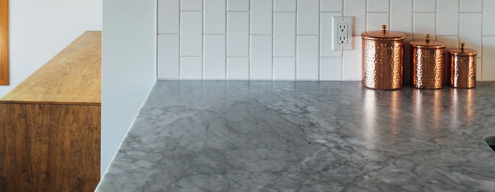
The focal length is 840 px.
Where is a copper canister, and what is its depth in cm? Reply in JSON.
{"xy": [382, 59], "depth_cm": 271.7}
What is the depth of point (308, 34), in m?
2.83
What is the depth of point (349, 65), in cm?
285.5
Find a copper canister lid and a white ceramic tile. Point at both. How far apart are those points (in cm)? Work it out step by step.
Copper canister lid: at (383, 35), depth: about 271.9 cm
White ceramic tile: at (327, 35), depth: about 283.7 cm
Offset across the image: about 16.9 cm
Depth offset = 283.7 - 271.9 = 11.8 cm
Total distance = sqrt(offset across the image^2 + depth offset^2) = sqrt(16.9^2 + 11.8^2) = 20.6 cm
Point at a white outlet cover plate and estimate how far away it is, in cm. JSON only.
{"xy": [335, 33], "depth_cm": 282.8}
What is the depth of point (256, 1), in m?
2.82
